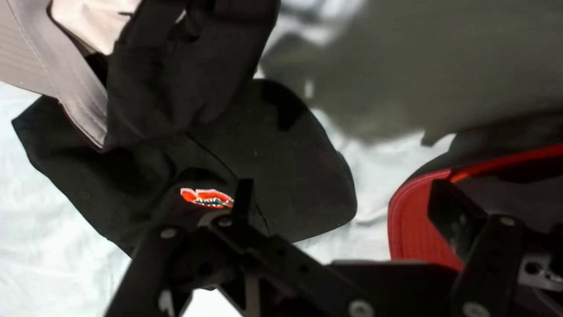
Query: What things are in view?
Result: Several caps or cloth items in black, grey and red, a pale sheet, and a black gripper.
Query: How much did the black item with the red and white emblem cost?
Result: Can't tell from the photo.
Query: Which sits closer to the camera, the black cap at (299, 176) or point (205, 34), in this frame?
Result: Point (205, 34)
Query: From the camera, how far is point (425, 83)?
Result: About 19.1 centimetres
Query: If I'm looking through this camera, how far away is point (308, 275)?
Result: About 8.2 centimetres
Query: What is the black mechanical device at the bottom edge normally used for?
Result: Gripping and picking up objects.
